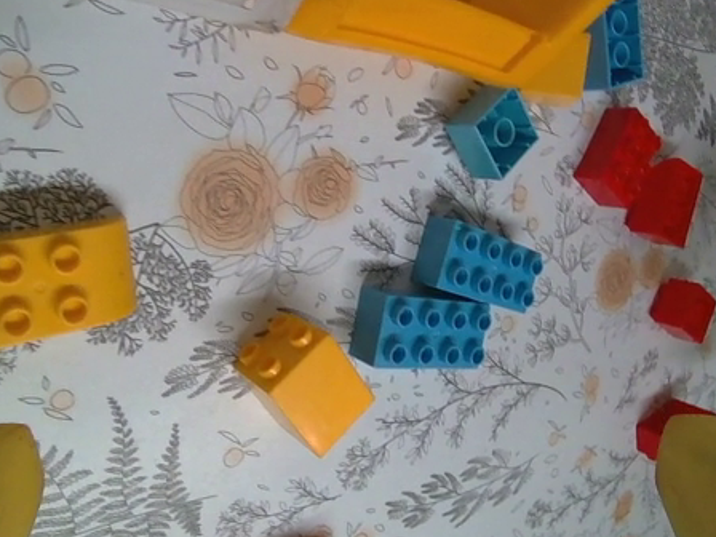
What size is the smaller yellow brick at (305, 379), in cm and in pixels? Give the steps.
Physical size: about 4.9 cm
Edges: (262, 333), (350, 426)
Size in the image = sqrt((350 - 262)^2 + (426 - 333)^2) = 128 px
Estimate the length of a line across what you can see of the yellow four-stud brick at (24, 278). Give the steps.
Physical size: about 3.3 cm
Edges: (16, 232), (35, 339)
Size in the image = sqrt((35 - 16)^2 + (339 - 232)^2) = 109 px
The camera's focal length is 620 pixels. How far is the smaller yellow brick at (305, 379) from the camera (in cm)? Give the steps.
Distance from the camera = focal length * physical size / size in the image = 620 * 4.9 / 128 = 23.7 cm
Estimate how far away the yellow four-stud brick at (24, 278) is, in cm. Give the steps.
Distance from the camera = focal length * physical size / size in the image = 620 * 3.3 / 109 = 18.8 cm
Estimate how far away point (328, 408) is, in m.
0.234
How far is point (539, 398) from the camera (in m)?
0.355
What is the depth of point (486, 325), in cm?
28.9
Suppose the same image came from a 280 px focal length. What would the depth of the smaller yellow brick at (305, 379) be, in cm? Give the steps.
Distance from the camera = focal length * physical size / size in the image = 280 * 4.9 / 128 = 10.7 cm
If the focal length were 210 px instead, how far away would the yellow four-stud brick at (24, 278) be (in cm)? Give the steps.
Distance from the camera = focal length * physical size / size in the image = 210 * 3.3 / 109 = 6.4 cm
